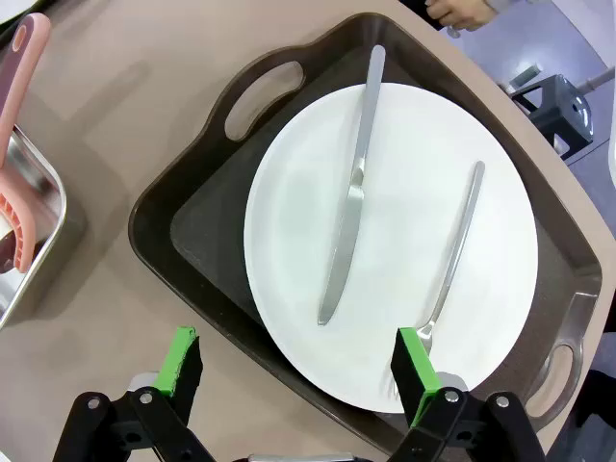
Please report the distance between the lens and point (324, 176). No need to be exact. about 25 centimetres
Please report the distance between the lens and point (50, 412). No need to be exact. about 19 centimetres
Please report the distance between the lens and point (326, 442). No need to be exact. about 24 centimetres
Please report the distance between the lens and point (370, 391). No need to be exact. about 23 centimetres
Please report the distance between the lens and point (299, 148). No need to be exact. about 24 centimetres
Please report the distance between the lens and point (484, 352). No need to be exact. about 26 centimetres
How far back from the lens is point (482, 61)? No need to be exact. about 138 centimetres
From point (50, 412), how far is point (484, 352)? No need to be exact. about 36 centimetres
